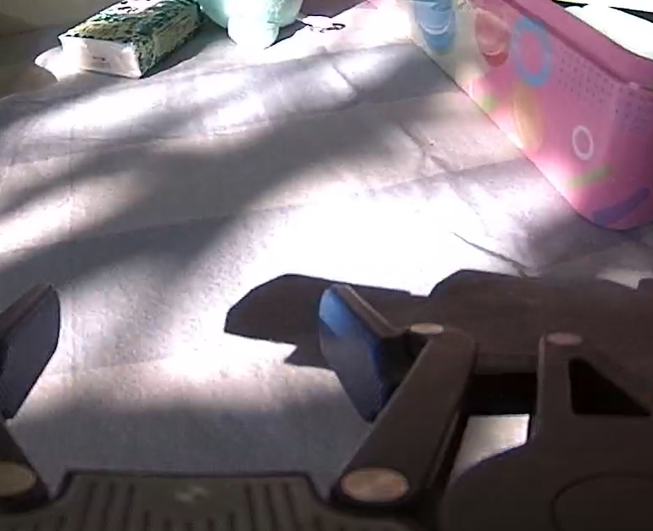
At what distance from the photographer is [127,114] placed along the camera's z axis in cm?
29.0

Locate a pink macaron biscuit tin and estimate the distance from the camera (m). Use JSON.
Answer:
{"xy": [627, 131], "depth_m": 0.204}

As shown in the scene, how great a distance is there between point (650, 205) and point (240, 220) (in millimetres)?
161

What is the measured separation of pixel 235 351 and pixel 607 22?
23.6cm

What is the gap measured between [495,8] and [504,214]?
0.296 ft

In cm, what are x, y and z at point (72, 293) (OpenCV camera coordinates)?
(-8.7, 1.2, 20.8)

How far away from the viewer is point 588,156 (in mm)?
225

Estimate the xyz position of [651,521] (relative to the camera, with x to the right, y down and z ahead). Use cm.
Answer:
(3.7, 2.9, 6.0)

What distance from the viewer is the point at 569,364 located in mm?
98

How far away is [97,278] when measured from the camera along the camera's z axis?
0.21m

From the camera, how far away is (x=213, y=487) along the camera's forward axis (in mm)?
65

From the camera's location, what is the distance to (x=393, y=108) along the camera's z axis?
0.960ft

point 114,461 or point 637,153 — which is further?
point 637,153

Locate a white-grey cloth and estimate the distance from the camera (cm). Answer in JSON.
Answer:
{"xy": [161, 182], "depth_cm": 25.3}

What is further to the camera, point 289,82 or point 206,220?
point 289,82

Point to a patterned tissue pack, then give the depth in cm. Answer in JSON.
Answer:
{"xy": [131, 38], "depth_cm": 30.6}

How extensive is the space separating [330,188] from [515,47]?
0.329ft

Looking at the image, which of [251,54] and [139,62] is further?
[251,54]

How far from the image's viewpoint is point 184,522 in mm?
58

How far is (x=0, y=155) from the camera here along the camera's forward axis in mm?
265
